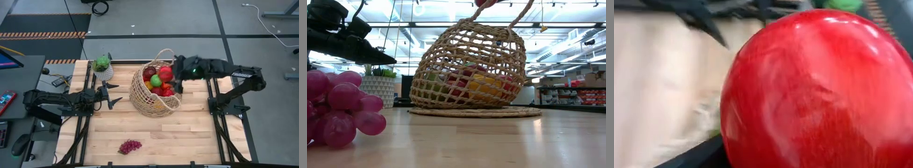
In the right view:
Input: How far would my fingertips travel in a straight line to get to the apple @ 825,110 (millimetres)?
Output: ~45 mm
